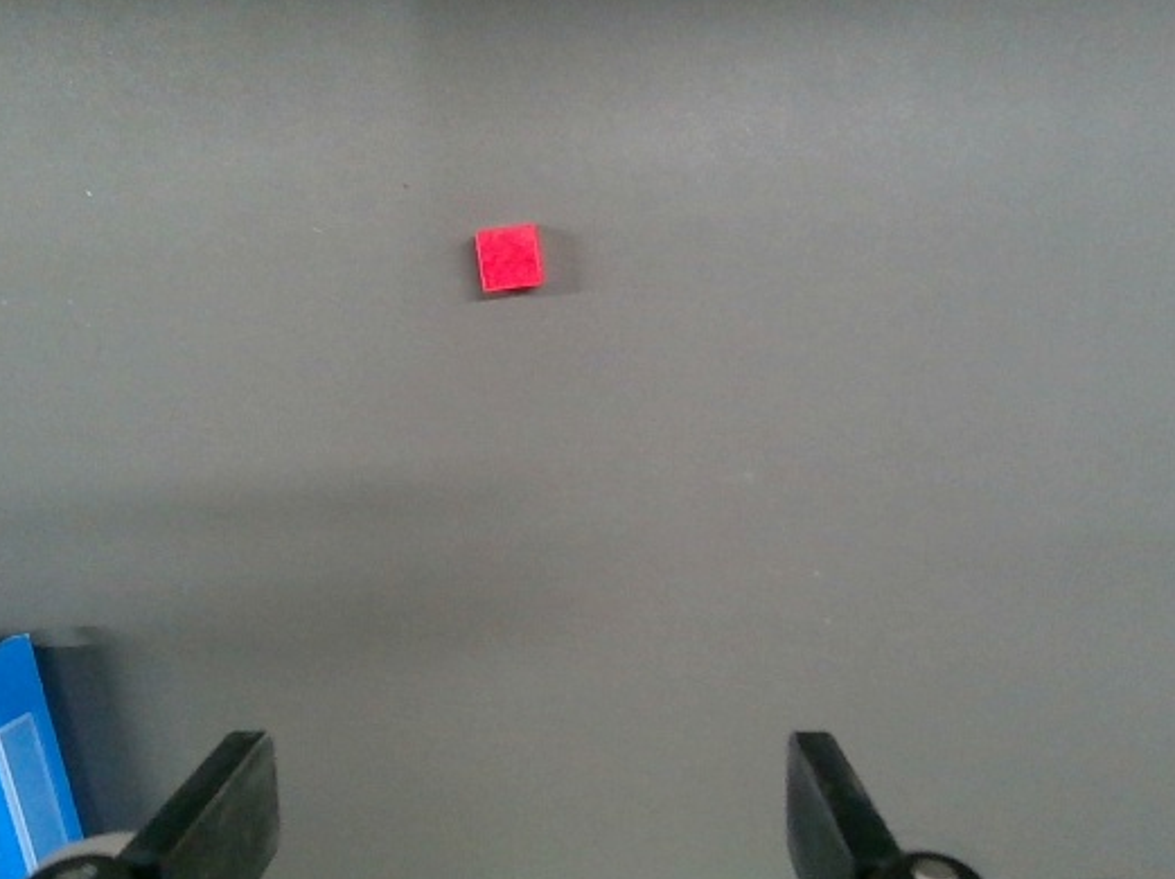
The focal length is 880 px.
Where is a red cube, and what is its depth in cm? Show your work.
Pixel: (508, 251)
Endpoints: (478, 262), (541, 254)
Span in pixels = sqrt((541 - 478)**2 + (262 - 254)**2) = 64 px
True span ~ 3.9 cm
Distance from the camera = focal length * true span / span in pixels = 880 * 3.9 / 64 = 53.6 cm
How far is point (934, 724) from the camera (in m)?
0.626
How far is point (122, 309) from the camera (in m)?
0.553
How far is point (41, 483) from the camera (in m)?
0.582
